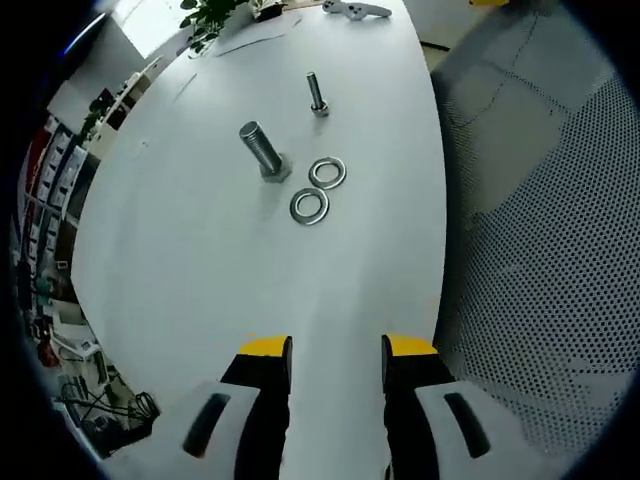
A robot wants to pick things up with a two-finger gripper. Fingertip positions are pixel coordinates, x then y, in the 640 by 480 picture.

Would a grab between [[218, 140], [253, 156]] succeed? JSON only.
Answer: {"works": false, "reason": "finger_hits_object"}

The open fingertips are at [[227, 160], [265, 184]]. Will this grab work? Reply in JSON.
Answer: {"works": false, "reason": "slips"}

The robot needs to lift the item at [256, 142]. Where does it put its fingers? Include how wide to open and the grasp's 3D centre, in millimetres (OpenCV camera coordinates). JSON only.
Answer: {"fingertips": [[243, 176], [279, 127]], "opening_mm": 59, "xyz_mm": [-64, -84, 169]}

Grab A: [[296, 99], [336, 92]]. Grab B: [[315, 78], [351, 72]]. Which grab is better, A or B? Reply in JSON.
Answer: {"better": "A", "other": "misses"}

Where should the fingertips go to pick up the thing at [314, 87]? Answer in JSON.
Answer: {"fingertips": [[303, 95], [330, 95]]}

